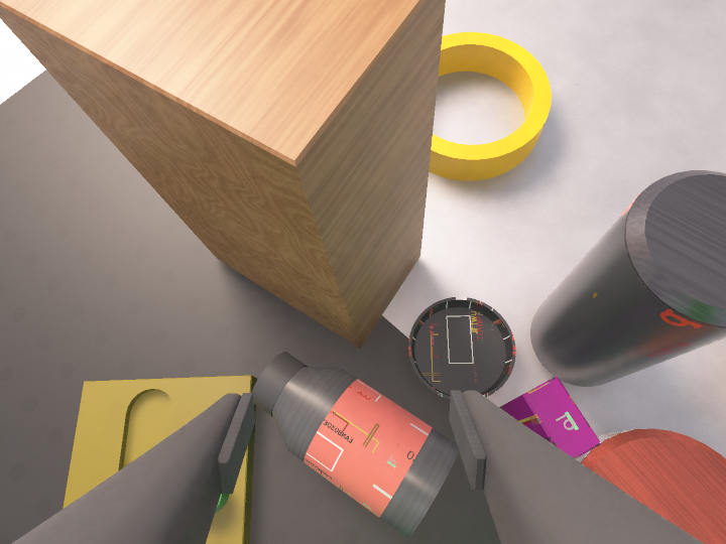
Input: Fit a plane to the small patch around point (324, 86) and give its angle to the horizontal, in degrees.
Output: 0°
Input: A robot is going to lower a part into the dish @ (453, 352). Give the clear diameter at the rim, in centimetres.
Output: 5.3 centimeters
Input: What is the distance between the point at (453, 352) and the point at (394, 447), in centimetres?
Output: 7.4 centimeters
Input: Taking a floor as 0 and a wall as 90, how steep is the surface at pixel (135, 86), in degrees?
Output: 90°
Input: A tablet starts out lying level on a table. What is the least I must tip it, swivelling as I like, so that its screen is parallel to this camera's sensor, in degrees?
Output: 21°
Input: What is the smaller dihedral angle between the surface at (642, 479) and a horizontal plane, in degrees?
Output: 0°
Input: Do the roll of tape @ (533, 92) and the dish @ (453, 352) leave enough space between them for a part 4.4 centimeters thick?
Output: Yes
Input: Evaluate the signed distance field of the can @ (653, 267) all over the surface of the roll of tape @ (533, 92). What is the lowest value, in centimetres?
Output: 8.3 centimeters
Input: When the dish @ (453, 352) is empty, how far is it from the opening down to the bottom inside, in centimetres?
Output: 0.8 centimeters
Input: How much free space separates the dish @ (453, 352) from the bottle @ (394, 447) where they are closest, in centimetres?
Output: 1.8 centimeters
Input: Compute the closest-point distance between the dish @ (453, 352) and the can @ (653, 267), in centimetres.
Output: 1.1 centimeters
